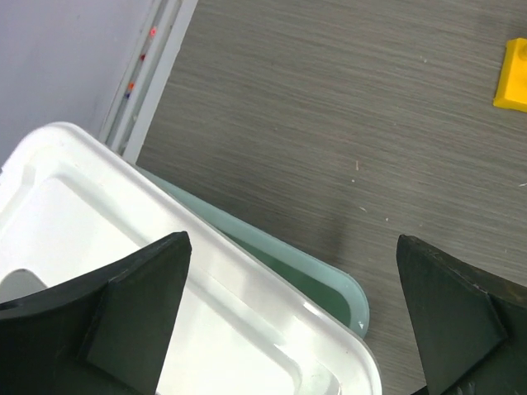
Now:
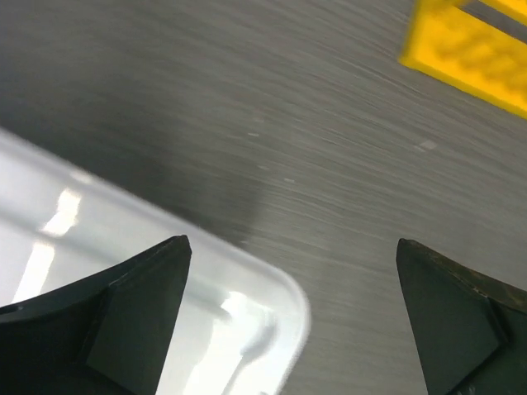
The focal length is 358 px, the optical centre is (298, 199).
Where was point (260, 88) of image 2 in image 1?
[358, 141]
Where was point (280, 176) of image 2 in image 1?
[378, 215]
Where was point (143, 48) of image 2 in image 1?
[266, 120]
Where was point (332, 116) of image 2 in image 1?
[425, 160]
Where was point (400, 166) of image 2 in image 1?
[501, 203]
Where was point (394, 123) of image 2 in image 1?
[491, 161]
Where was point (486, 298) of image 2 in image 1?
on the gripper
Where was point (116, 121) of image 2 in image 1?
[246, 176]
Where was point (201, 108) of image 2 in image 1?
[309, 161]
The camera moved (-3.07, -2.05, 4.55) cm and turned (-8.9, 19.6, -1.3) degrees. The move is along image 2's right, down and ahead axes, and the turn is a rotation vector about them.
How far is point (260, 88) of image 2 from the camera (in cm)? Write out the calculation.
In image 1: (358, 141)
Lens distortion: small
With the camera's turn undone = (358, 141) rotated by (8.9, -19.6, 1.3) degrees = (236, 81)
Shift in x = 236 - 260 = -24 px
Pixels from centre = 236 - 298 = -62 px
Depth = (focal length * move right - pixels from centre * move ahead) / shift = (358 * (-3.07) - (-62) * 4.55) / (-24) = (-1099.06 - (-282.1)) / (-24) = -816.96 / (-24) = 34.0 cm
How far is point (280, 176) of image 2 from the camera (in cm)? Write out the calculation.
In image 1: (378, 215)
Lens distortion: small
With the camera's turn undone = (378, 215) rotated by (8.9, -19.6, 1.3) degrees = (254, 159)
Shift in x = 254 - 280 = -26 px
Pixels from centre = 254 - 298 = -44 px
Depth = (focal length * move right - pixels from centre * move ahead) / shift = (358 * (-3.07) - (-44) * 4.55) / (-26) = (-1099.06 - (-200.2)) / (-26) = -898.86 / (-26) = 34.6 cm
